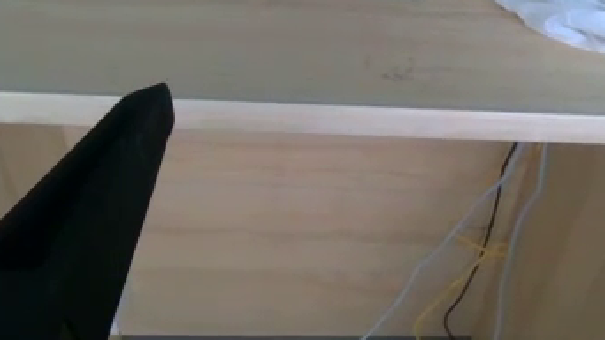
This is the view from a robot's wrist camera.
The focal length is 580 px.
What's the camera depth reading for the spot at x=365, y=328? Approx. 48.0 inches.
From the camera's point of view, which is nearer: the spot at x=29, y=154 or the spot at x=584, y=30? The spot at x=584, y=30.
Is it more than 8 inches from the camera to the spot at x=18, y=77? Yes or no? Yes.
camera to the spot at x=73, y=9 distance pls Approx. 14.0 inches.
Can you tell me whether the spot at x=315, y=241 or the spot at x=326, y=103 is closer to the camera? The spot at x=326, y=103.
